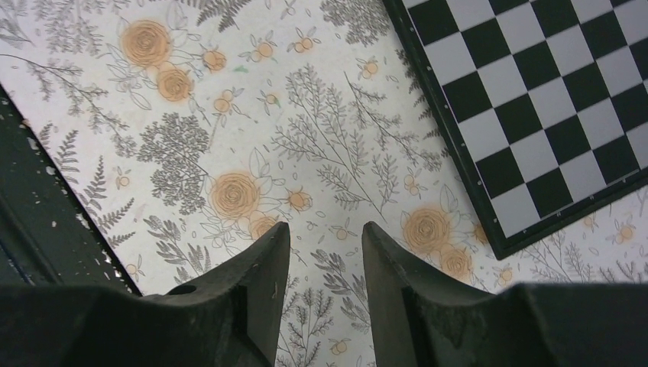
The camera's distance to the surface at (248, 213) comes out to 28.3 cm.
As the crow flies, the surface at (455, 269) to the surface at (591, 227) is 14.4 cm.
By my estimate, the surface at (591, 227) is 31.5 cm from the camera.
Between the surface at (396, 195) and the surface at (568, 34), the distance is 21.0 cm.
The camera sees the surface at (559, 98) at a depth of 29.0 cm.
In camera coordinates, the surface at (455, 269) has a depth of 30.1 cm.
